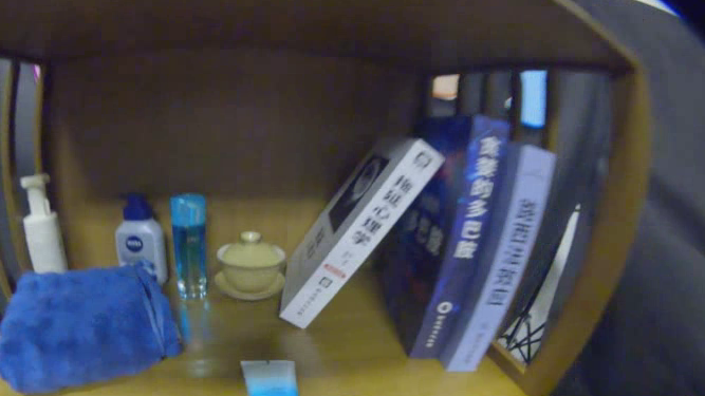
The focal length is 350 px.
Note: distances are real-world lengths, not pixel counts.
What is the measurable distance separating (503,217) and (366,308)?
0.728 ft

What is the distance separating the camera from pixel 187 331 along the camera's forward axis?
0.302 m

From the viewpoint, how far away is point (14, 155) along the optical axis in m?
0.246

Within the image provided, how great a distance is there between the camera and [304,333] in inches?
13.14

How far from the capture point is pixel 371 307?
409 mm

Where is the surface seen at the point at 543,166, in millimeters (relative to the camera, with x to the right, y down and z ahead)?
(161, -41, 262)

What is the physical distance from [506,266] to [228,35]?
15.47 inches

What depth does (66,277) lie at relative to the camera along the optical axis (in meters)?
0.264

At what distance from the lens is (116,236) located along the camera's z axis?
1.152ft

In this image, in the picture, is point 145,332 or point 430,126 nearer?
point 145,332

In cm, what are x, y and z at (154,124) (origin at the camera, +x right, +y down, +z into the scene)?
(-24.3, -12.5, 38.9)

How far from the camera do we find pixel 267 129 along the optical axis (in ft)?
1.469

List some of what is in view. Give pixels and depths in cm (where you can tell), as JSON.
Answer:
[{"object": "saucer", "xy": [266, 294], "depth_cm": 38.6}, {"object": "blue cap", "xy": [137, 208], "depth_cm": 36.1}, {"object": "white pump bottle", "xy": [41, 226], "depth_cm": 27.6}, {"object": "tall clear blue bottle", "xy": [187, 242]}, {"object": "white book", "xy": [358, 232], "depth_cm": 32.8}, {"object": "folded blue towel", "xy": [80, 326], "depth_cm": 19.3}]

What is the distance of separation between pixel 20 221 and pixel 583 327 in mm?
585

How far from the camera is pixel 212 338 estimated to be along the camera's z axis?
29.7cm

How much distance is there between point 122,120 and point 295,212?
28.2cm

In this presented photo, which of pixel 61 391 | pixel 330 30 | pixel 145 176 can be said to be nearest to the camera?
pixel 61 391

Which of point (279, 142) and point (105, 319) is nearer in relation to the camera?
point (105, 319)
